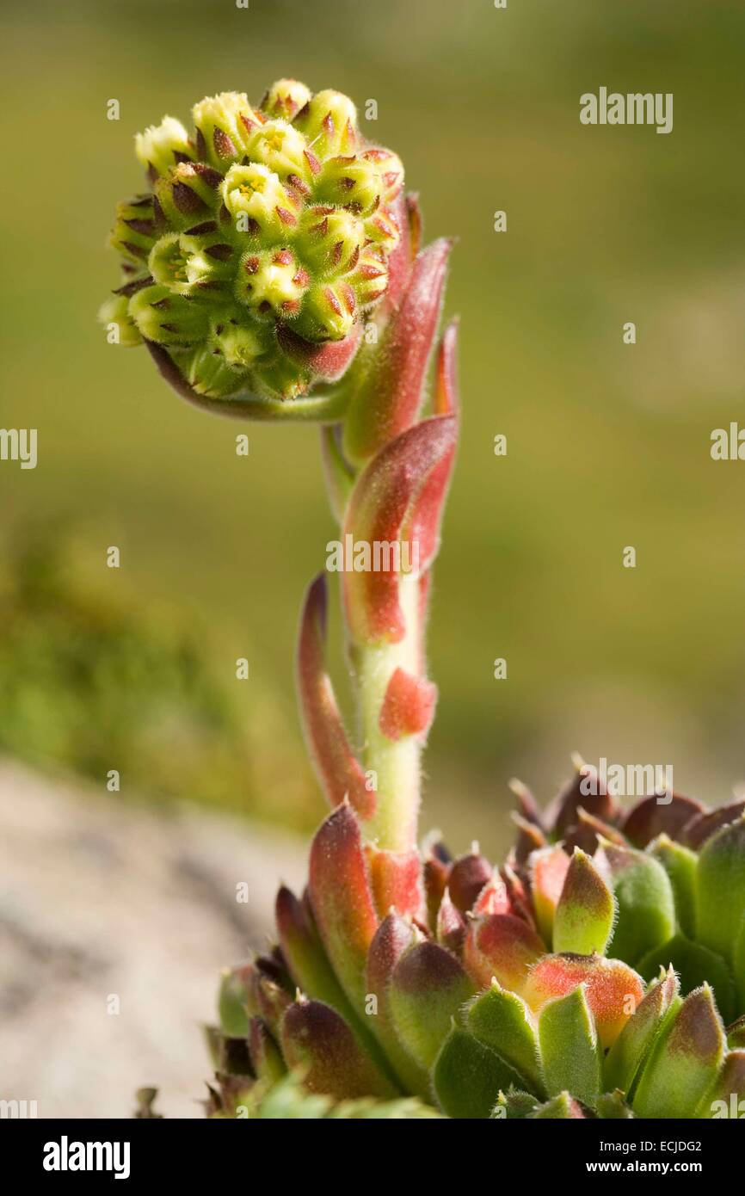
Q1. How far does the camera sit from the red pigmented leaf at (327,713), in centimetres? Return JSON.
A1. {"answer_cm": 20.4}

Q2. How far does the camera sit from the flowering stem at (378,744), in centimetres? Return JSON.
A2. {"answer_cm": 20.6}

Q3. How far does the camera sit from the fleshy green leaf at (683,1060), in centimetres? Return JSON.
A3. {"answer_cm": 18.4}

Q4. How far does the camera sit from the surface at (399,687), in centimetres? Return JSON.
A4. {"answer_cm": 20.4}

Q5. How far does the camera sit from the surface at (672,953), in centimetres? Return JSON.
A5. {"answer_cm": 20.2}

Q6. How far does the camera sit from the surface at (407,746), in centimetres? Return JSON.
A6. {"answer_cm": 20.6}

